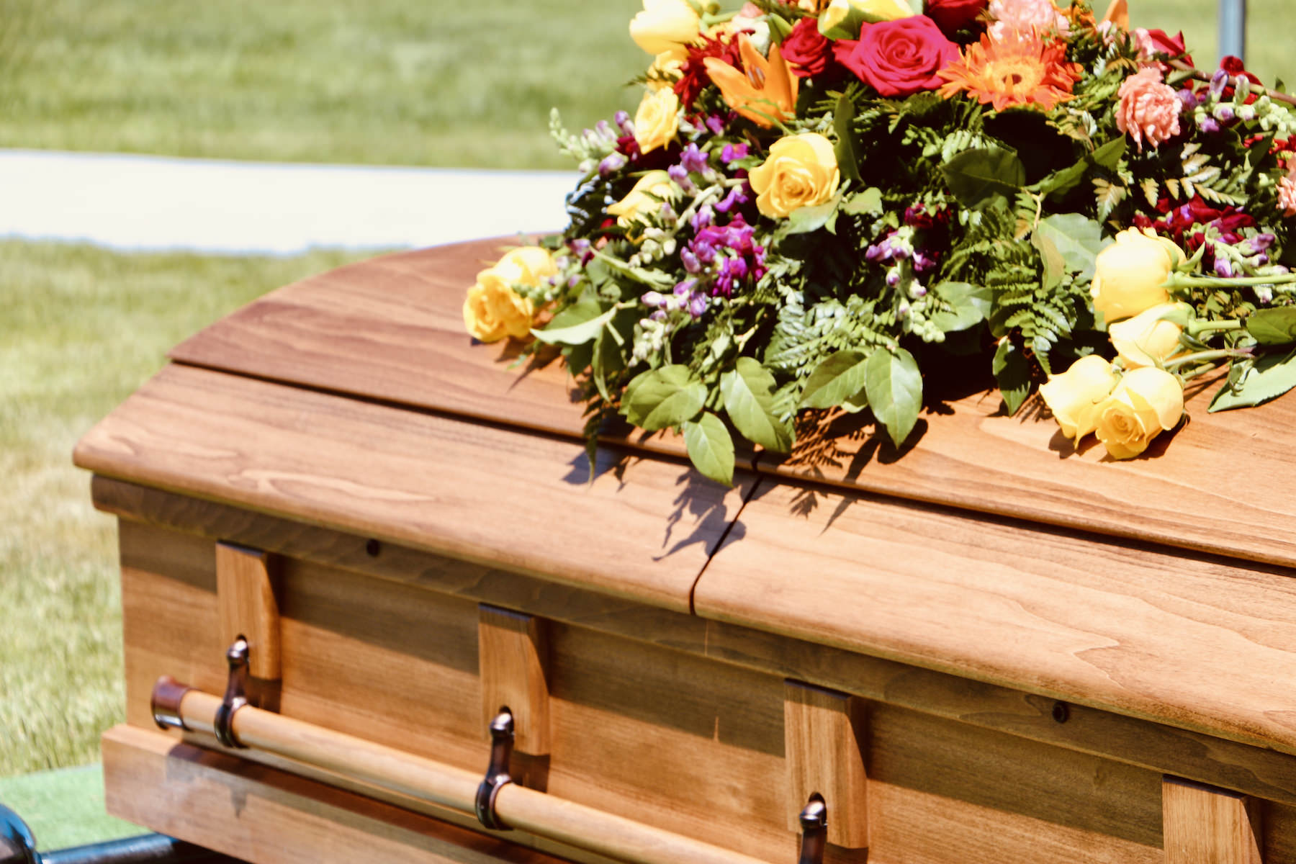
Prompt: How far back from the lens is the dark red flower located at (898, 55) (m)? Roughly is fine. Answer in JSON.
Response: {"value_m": 1.58}

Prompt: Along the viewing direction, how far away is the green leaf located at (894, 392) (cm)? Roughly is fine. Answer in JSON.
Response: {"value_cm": 152}

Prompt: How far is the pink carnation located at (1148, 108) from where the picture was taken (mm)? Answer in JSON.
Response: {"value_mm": 1532}

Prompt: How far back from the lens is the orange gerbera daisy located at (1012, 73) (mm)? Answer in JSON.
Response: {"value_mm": 1576}

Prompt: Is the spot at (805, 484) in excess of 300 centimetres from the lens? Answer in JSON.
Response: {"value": false}

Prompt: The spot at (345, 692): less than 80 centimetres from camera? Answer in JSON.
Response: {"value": false}

